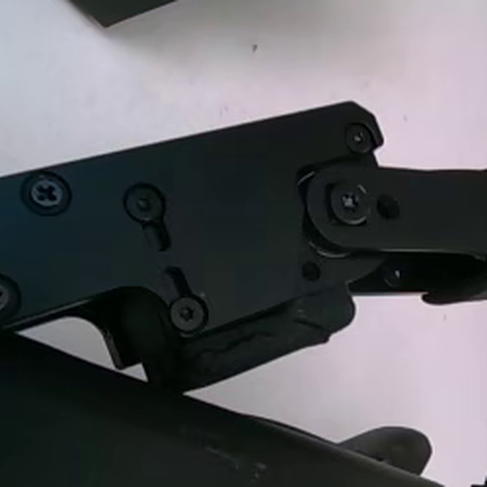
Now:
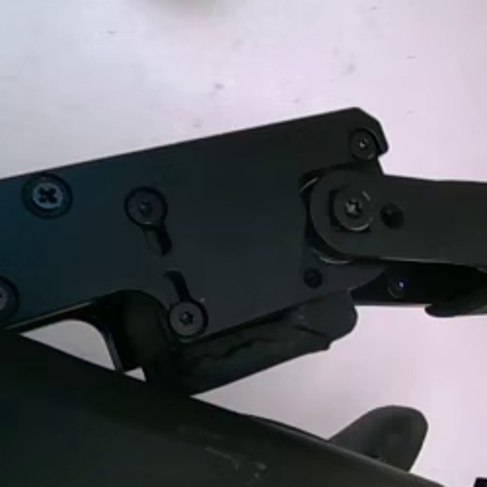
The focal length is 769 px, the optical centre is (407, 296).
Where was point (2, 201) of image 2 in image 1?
on the gripper
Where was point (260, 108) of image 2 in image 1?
hidden
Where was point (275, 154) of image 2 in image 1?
on the gripper
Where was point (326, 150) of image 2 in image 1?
on the gripper
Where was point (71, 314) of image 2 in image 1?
on the gripper
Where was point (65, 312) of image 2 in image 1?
on the gripper
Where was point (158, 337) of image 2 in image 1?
on the gripper
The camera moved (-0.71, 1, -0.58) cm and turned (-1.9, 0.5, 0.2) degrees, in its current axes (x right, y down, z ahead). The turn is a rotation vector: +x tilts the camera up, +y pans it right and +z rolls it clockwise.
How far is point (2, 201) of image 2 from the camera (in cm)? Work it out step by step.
Same point in image 1: it moves with the camera, so can't triangulate
Estimated depth ≈ 6.9 cm
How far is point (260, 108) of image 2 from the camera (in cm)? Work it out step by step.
Same point in image 1: hidden, so can't triangulate
Estimated depth ≈ 26.4 cm
